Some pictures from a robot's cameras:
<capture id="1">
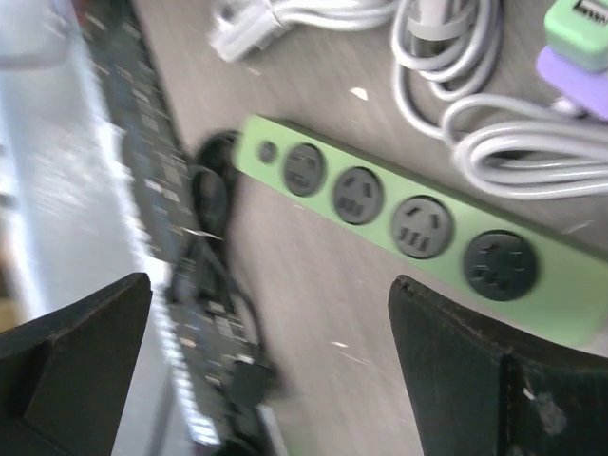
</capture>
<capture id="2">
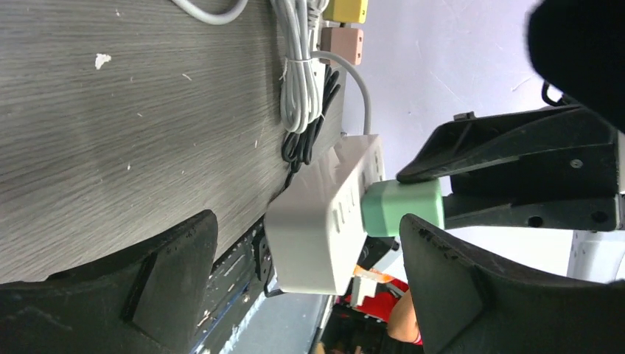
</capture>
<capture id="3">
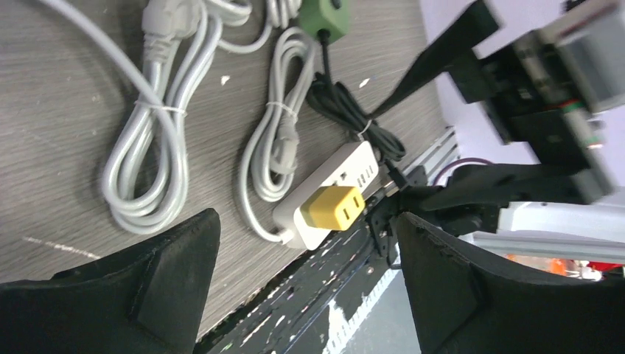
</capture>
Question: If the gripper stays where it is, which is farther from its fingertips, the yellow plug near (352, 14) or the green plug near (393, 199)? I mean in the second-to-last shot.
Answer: the yellow plug

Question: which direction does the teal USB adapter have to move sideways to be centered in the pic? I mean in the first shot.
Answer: left

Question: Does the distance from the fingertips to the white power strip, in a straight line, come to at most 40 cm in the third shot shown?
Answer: yes

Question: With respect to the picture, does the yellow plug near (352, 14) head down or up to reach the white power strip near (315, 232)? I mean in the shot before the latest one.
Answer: down

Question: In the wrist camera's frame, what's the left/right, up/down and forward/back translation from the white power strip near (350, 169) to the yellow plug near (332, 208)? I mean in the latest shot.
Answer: left by 2.6 cm, down by 3.6 cm and back by 9.1 cm

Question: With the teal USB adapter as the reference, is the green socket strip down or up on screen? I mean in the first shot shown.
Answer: down

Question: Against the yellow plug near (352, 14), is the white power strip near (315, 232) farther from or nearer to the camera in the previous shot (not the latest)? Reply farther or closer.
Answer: closer

